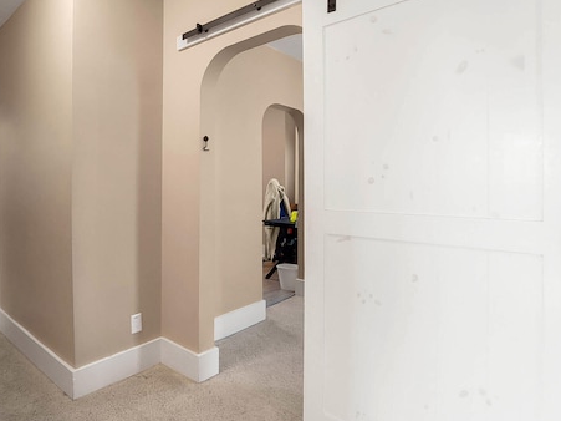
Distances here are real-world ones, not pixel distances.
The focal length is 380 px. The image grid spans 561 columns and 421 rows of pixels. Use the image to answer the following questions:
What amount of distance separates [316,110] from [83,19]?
1.45 metres

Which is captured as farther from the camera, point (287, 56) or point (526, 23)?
point (287, 56)

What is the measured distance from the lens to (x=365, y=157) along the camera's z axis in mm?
1508

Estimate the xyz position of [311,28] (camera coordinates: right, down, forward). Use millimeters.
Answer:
(126, -779, 1624)

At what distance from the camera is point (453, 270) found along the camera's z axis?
1357 mm

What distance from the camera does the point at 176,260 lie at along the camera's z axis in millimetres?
2389

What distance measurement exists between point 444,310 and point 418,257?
19 cm

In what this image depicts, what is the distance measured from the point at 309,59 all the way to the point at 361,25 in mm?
240

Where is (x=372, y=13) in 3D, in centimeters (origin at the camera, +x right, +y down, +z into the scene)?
(34, -75, 147)

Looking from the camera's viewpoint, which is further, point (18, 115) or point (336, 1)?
point (18, 115)

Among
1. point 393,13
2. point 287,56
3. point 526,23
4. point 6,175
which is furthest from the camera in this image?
point 287,56

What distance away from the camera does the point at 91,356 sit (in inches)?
82.0

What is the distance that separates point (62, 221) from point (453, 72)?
6.68 ft

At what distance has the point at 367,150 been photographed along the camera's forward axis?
4.92 ft

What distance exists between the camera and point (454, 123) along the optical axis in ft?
4.38

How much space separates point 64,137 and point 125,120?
1.20ft

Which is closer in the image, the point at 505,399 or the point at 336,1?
the point at 505,399

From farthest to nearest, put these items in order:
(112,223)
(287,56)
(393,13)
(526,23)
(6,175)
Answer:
(287,56), (6,175), (112,223), (393,13), (526,23)

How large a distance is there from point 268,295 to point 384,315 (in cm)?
286

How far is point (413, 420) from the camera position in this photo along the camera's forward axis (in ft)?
4.79

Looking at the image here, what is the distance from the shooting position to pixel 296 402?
2.11 meters

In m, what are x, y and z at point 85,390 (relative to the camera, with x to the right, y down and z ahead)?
(-1.10, 1.01, 2.04)

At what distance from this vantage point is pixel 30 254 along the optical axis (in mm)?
2408
